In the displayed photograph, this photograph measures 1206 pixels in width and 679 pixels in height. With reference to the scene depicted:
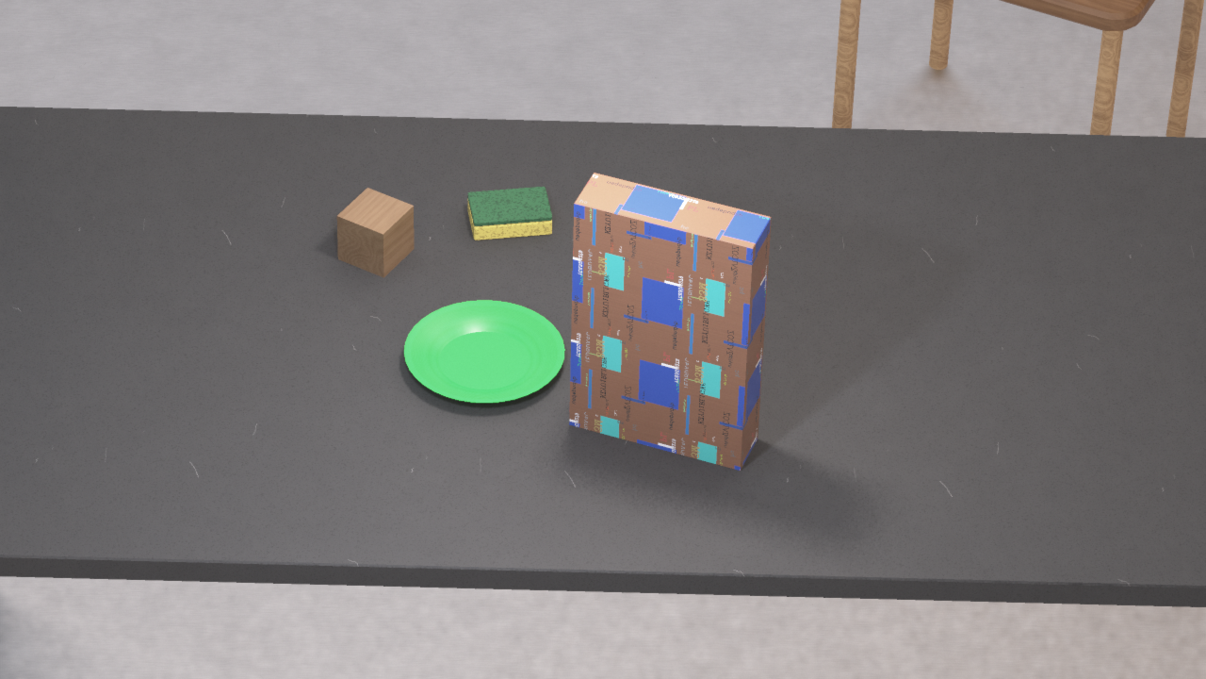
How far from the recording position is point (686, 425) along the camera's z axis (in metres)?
4.184

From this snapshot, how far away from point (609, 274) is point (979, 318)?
1.656 feet

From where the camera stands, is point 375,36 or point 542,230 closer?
point 542,230

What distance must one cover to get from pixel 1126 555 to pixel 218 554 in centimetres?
92.2

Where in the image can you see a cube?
[375, 232]

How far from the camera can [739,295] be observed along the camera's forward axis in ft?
13.290

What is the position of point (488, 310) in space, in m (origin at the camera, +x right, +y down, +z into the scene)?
(-0.124, -0.031, 4.367)

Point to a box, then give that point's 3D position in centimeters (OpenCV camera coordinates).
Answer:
(668,320), at (6.7, -2.0, 410.5)

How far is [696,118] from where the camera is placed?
5.968 meters

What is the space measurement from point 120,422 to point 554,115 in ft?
6.022

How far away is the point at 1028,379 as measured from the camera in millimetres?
4319

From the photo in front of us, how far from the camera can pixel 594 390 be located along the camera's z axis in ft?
13.787

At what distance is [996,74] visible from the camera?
607.1cm

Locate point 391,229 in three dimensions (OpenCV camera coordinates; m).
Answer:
(-0.231, -0.120, 4.404)

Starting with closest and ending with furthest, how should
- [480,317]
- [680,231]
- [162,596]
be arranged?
[680,231], [480,317], [162,596]

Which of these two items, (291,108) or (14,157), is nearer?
(14,157)

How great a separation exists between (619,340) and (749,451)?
0.190 m

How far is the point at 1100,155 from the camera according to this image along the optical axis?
4631mm

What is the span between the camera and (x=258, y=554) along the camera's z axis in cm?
408.0
